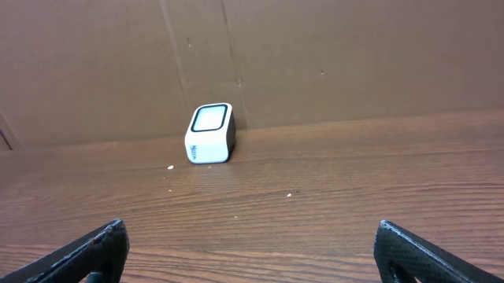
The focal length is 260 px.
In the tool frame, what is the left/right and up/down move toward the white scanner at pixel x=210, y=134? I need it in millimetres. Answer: Left 80 mm, down 129 mm.
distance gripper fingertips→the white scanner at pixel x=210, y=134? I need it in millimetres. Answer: Around 424 mm.
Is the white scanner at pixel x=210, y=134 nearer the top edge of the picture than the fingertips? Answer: Yes.
